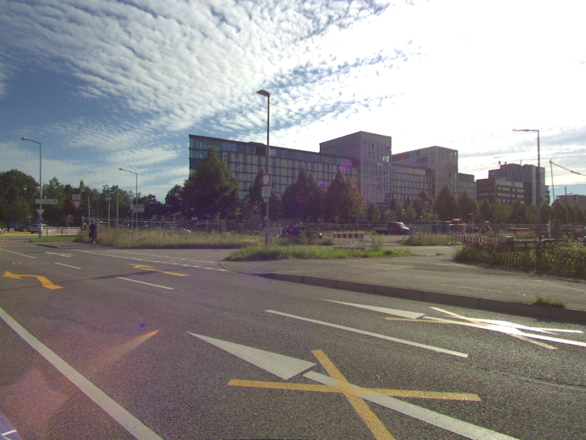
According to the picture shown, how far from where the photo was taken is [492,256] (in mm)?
13891

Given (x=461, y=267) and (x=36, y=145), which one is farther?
(x=36, y=145)

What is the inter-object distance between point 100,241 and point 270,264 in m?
18.3

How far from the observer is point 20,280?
30.3 ft

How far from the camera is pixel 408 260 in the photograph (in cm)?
1610

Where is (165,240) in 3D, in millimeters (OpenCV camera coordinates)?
(-9540, 1496, 26723)

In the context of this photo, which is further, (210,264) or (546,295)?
(210,264)

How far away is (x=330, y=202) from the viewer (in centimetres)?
7709

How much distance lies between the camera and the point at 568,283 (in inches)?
335

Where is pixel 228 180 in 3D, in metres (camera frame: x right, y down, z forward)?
(-11.12, -6.50, 62.23)

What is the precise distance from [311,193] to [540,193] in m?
49.4

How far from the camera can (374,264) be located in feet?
43.5

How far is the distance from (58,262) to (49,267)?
2493 mm

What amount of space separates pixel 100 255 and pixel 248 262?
10259 mm

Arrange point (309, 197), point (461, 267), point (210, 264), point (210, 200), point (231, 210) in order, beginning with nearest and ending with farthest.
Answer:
point (461, 267) < point (210, 264) < point (210, 200) < point (231, 210) < point (309, 197)

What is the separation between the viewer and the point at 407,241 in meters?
38.0

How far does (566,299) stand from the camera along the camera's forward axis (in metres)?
6.56

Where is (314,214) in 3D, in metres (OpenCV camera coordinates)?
(4.00, -0.99, 71.11)

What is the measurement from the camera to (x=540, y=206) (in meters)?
22.4

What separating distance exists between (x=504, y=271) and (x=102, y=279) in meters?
11.4

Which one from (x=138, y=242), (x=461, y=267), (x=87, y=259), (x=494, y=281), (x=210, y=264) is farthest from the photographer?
(x=138, y=242)

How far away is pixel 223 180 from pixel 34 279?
5049 cm

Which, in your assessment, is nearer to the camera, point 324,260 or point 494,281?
point 494,281
